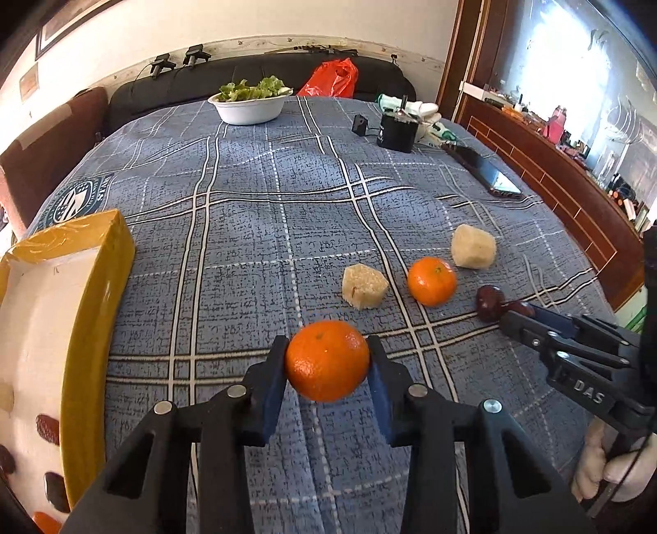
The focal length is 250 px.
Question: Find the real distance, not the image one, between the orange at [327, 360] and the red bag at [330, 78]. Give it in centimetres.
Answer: The vector from the orange at [327, 360] to the red bag at [330, 78] has a length of 106.3 centimetres.

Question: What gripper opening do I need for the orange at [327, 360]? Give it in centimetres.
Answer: A grasp on the orange at [327, 360] requires a jaw opening of about 3.6 centimetres.

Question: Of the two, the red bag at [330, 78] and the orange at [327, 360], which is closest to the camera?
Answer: Of the two, the red bag at [330, 78] and the orange at [327, 360], the one nearest the camera is the orange.

